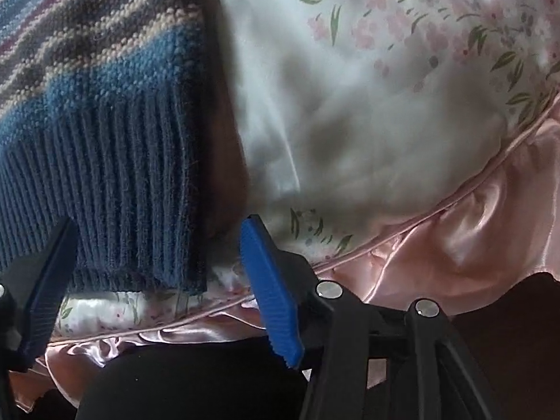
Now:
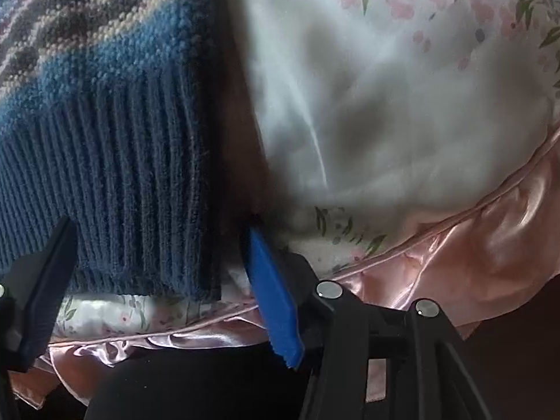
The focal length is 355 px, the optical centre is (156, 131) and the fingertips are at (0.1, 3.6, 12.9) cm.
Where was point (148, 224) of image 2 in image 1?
[142, 225]
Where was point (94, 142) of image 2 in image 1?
[95, 153]
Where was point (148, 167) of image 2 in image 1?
[143, 174]
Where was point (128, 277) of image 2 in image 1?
[123, 273]
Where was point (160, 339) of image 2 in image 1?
[150, 335]
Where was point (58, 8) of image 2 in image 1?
[65, 31]
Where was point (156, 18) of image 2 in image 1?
[155, 44]
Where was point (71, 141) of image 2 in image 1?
[73, 151]
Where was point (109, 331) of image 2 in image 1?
[103, 327]
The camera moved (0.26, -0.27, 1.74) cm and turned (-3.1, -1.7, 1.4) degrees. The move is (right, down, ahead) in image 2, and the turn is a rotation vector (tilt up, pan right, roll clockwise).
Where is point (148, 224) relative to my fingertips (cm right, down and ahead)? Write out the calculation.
In image 1: (142, 225)
Lens distortion: small
With the camera's turn undone = (142, 225) rotated by (3.1, 1.7, -1.4) degrees = (155, 205)
Parallax in y = 205 - 224 = -19 px
Pixels from centre = 205 - 131 = 74 px
Depth = (focal length · move down - pixels from centre · move ahead) / parallax = (355 · (-0.27) - 74 · 1.74) / (-19) = (-95.85 - 128.76) / (-19) = -224.61 / (-19) = 11.8 cm
Right of the camera = (x - centre x) · depth / focal length = (148 - 156) · 11.8 / 355 = -0.3 cm
Down from the camera = (y - centre y) · depth / focal length = (224 - 131) · 11.8 / 355 = 3.1 cm
From the fingertips = (right, down, depth) - fingertips = (-0.3, 3.1, 11.8) - (0.1, 3.6, 12.9) = (-0.4, -0.5, -1.1) cm
Between the fingers? yes
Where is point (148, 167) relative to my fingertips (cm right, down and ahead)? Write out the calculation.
In image 1: (143, 174)
Lens distortion: small
With the camera's turn undone = (143, 174) rotated by (3.1, 1.7, -1.4) degrees = (154, 155)
Parallax in y = 155 - 167 = -12 px
Pixels from centre = 155 - 131 = 24 px
Depth = (focal length · move down - pixels from centre · move ahead) / parallax = (355 · (-0.27) - 24 · 1.74) / (-12) = (-95.85 - 41.76) / (-12) = -137.61 / (-12) = 11.5 cm
Right of the camera = (x - centre x) · depth / focal length = (148 - 156) · 11.5 / 355 = -0.3 cm
Down from the camera = (y - centre y) · depth / focal length = (167 - 131) · 11.5 / 355 = 1.2 cm
From the fingertips = (right, down, depth) - fingertips = (-0.3, 1.2, 11.5) - (0.1, 3.6, 12.9) = (-0.4, -2.4, -1.4) cm
Between the fingers? no
